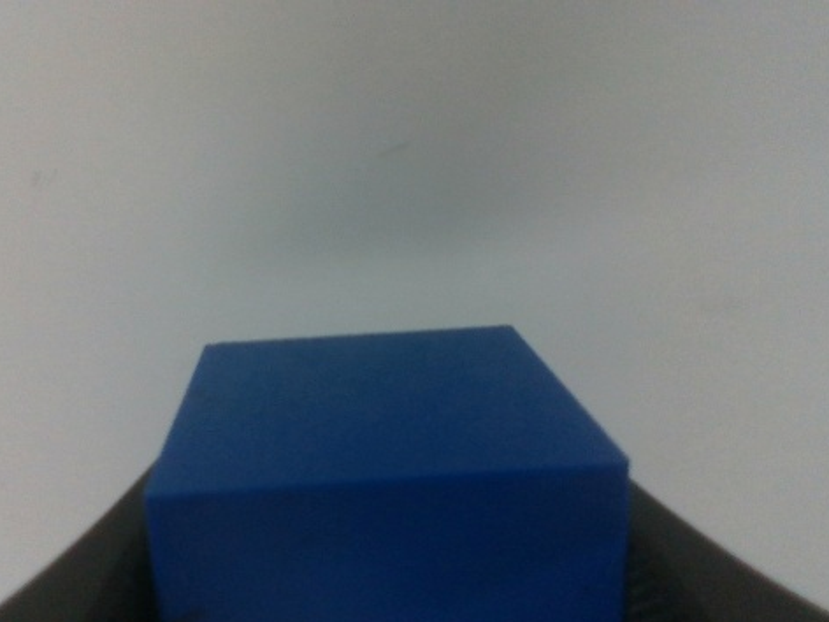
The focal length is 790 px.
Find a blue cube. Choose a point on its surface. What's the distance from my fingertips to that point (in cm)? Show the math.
Where the fingertips would meet: pixel (391, 511), depth ~ 11.9 cm
Blue cube: pixel (387, 491), depth ~ 9.1 cm
Ahead = object depth - fingertip depth = 9.1 - 11.9 = -2.8 cm
Right of the fingertips ~ -0.1 cm
Down from the fingertips ~ -0.9 cm
Total distance = sqrt(ahead**2 + right**2 + down**2) = sqrt((-2.8)**2 + (-0.1)**2 + (-0.9)**2) = 2.9 cm
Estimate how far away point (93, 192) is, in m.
0.178
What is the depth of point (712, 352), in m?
0.192
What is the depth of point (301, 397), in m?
0.122
